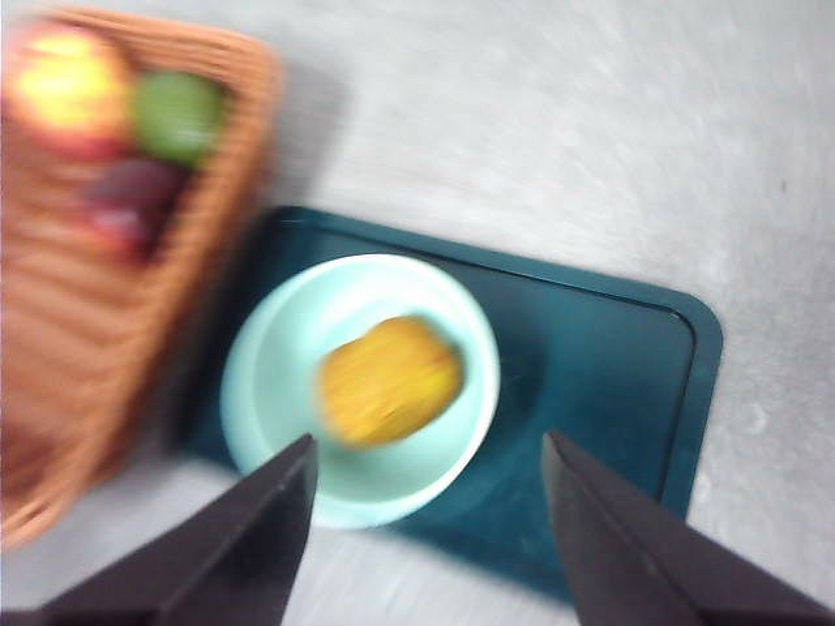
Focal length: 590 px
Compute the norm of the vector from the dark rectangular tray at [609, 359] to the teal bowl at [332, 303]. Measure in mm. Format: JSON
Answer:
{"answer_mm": 146}
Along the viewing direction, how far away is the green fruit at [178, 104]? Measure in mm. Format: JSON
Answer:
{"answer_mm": 325}
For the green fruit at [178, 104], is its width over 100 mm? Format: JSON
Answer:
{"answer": false}
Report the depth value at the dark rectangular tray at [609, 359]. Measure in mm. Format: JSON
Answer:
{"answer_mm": 298}
